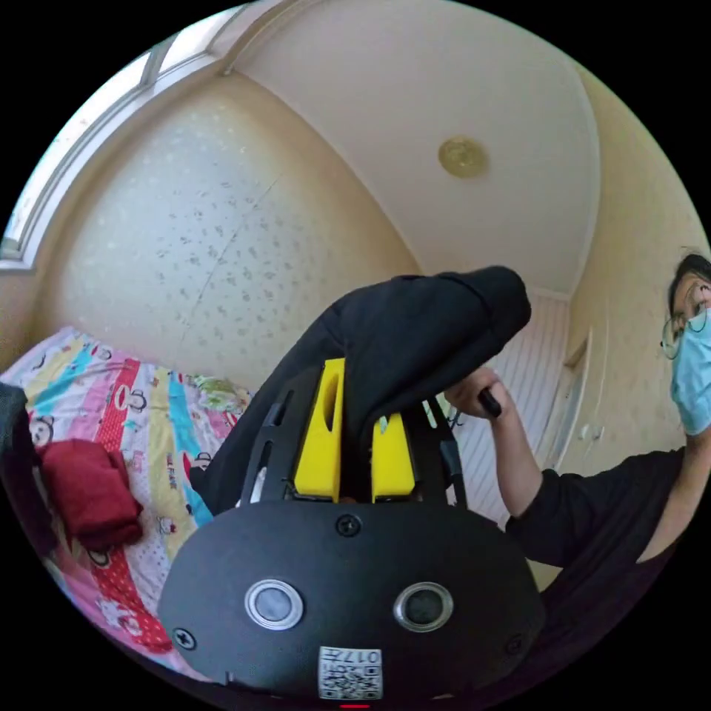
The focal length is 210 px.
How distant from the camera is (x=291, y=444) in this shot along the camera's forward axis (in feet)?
0.236

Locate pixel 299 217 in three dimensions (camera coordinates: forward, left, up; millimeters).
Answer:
(1455, 491, 1215)

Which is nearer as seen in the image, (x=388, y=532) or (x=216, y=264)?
(x=388, y=532)

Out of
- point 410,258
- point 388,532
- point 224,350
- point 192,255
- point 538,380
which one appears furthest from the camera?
point 410,258

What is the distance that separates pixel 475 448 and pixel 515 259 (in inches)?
86.07

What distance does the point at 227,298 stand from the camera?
1284 mm

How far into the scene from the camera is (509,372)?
2042 mm

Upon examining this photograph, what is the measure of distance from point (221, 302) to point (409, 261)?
2319mm

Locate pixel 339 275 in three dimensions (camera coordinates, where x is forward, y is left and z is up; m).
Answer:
(1.913, 0.183, 0.852)

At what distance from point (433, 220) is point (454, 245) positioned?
424mm

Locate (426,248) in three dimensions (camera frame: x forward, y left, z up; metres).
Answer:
(2.349, -0.860, 1.460)

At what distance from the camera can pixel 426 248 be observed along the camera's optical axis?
92.16 inches

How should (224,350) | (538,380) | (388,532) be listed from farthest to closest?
(538,380) > (224,350) > (388,532)

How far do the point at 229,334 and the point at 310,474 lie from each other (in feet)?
5.322

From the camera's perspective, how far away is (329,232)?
169.0 cm

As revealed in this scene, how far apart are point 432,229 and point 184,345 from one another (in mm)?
2602

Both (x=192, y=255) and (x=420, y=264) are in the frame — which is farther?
(x=420, y=264)

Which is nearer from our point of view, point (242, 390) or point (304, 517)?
point (304, 517)

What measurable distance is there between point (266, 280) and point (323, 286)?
0.544 m

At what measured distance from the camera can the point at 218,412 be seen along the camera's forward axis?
1.028 meters

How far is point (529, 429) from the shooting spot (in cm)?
174.8

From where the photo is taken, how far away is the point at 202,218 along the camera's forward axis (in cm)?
96.9

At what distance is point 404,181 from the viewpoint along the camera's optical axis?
4.936ft
